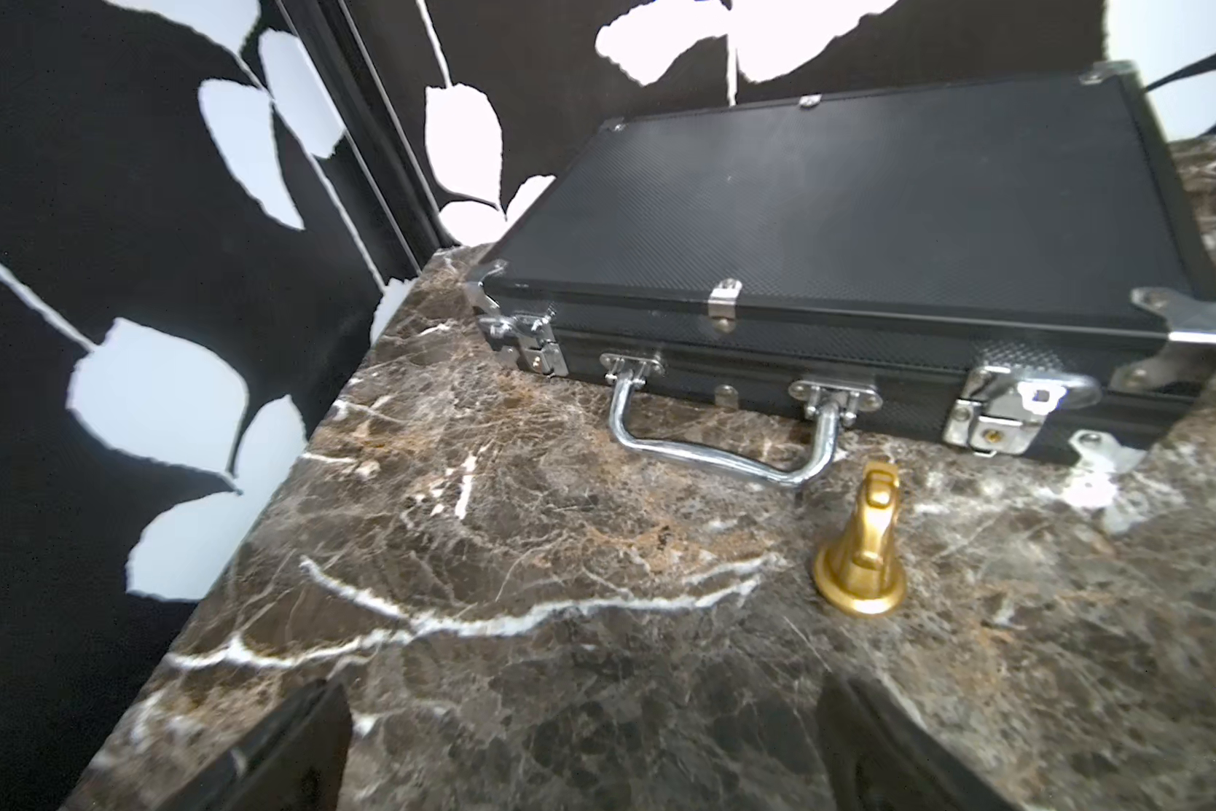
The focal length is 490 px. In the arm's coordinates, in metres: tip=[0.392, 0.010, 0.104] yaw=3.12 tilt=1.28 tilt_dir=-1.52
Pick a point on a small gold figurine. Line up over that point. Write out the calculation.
Small gold figurine: pixel (860, 553)
Where the gripper would land: (647, 803)
Error right in the image ≈ 0.076 m
Error up in the image ≈ 0.048 m
Image right, in the arm's axes = (cos(yaw), sin(yaw)) = (cos(3.12), sin(3.12)) = (-1.000, 0.022)
Image up, in the arm's axes = (-sin(yaw), cos(yaw)) = (-0.022, -1.000)
Move = error right × image right + error up × image up = 0.076 × (-1.000, 0.022) + 0.048 × (-0.022, -1.000) = (-0.077, -0.046) m
Target = tip + move = (0.392, 0.010) + (-0.077, -0.046) = (0.315, -0.036) m
Distance to move = √((-0.077)² + (-0.046)²) = 0.090 m
Lined up before the move (within 0.02 m)? 0.090 ≥ 0.02, so no
